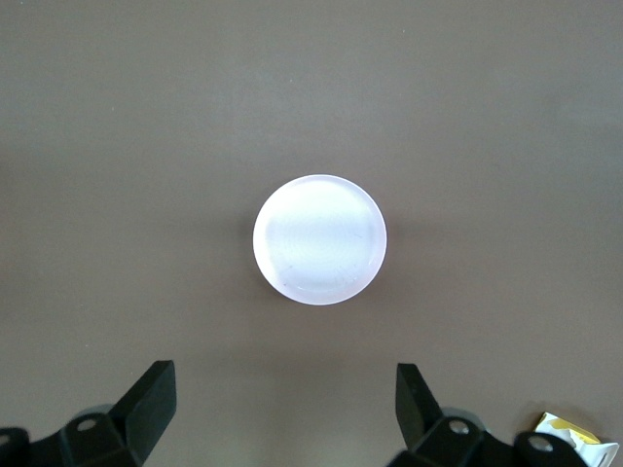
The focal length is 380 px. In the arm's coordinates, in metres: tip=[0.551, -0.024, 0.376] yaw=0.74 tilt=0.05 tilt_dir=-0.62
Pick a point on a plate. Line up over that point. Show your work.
Plate: pixel (318, 233)
Spot straight below the gripper: (300, 232)
Gap right in the picture: about 0.026 m
Gap up in the picture: about -0.001 m
Picture right, in the arm's axes = (cos(yaw), sin(yaw)) = (cos(0.74), sin(0.74)) = (0.738, 0.674)
Picture up, in the arm's axes = (-sin(yaw), cos(yaw)) = (-0.674, 0.738)
Move = gap right * picture right + gap up * picture up = 0.026 * (0.738, 0.674) + (-0.001) * (-0.674, 0.738) = (0.020, 0.017) m
Target = tip + move = (0.551, -0.024) + (0.020, 0.017) = (0.571, -0.007) m
Distance to move = sqrt(0.020^2 + 0.017^2) = 0.026 m
Lined up before moving (within 0.02 m)? 0.026 >= 0.02, so no
